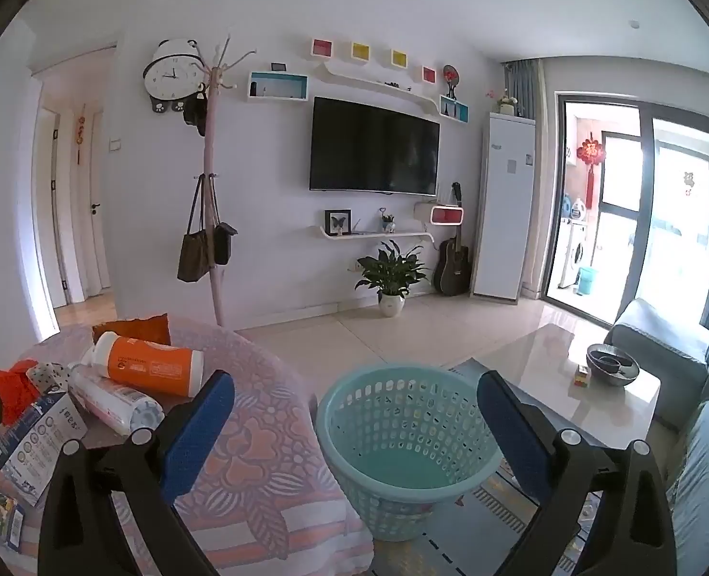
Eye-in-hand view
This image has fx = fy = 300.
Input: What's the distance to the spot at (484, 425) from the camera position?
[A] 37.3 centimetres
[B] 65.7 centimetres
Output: A
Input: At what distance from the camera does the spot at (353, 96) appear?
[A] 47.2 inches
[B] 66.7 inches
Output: B
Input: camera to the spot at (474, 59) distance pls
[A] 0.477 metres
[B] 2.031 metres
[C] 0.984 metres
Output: B
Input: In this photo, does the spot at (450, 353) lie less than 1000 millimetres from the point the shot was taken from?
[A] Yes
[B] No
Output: B
